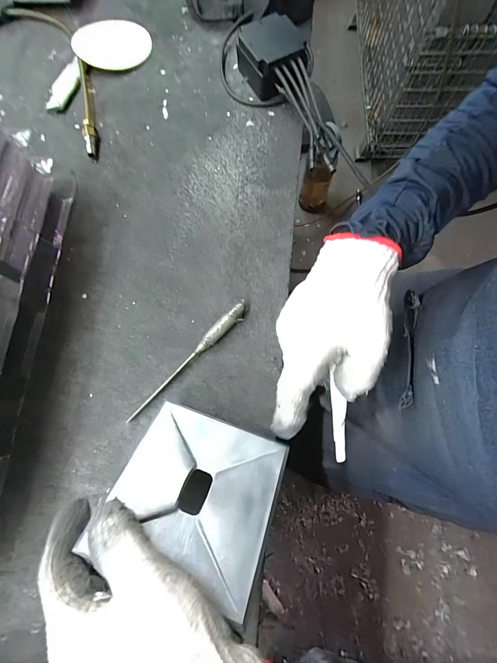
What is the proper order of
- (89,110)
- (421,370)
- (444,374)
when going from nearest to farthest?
(444,374) → (421,370) → (89,110)

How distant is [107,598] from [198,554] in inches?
2.40

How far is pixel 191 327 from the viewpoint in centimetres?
34.4

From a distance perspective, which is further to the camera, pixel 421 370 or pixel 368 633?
pixel 368 633

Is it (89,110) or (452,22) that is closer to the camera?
(89,110)

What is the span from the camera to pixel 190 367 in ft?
1.086

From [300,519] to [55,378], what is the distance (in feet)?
3.110

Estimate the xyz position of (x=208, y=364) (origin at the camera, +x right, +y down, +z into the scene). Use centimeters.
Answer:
(-4.5, 3.8, 33.3)

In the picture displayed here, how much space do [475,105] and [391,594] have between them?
4.092 feet

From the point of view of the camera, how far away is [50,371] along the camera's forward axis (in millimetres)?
336

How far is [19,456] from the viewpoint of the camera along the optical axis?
1.022ft

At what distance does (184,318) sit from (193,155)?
0.240 m

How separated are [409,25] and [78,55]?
49.08 inches

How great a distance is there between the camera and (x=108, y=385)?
0.331 meters

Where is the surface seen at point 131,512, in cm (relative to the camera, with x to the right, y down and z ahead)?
(-8.8, 13.6, 22.1)

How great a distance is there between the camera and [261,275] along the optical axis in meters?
0.360

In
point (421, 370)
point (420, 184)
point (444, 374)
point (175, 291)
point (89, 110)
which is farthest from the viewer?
point (89, 110)

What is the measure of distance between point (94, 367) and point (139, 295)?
0.099 m

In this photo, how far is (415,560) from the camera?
0.944 meters

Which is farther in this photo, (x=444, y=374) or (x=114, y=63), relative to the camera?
(x=114, y=63)

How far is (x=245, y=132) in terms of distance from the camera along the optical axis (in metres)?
0.419

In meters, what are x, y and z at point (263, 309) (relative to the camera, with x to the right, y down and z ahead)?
(0.018, -0.026, 0.347)

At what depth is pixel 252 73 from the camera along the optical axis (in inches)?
16.50
